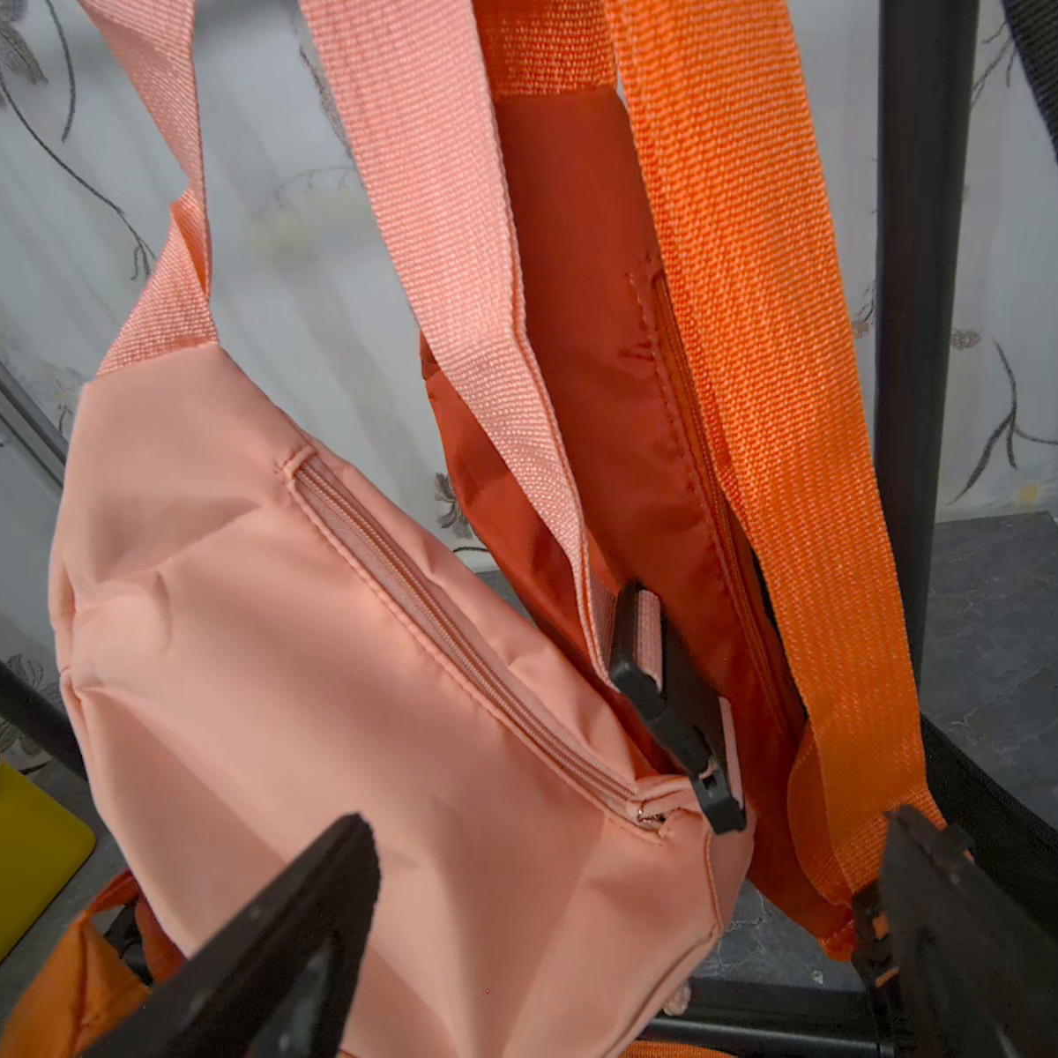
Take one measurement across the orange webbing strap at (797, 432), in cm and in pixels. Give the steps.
Physical size ≈ 3.3 cm
Edge pixels: (712, 452), (864, 417)
Apparent size = sqrt((864 - 712)^2 + (452 - 417)^2) = 156 px
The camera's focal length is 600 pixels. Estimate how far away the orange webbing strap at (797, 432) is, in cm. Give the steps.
Distance = focal length * physical size / apparent size = 600 * 3.3 / 156 = 12.7 cm
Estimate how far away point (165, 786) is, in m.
0.183
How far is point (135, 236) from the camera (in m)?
0.622
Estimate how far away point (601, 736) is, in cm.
19.7
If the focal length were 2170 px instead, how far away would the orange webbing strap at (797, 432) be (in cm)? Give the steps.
Distance = focal length * physical size / apparent size = 2170 * 3.3 / 156 = 45.9 cm
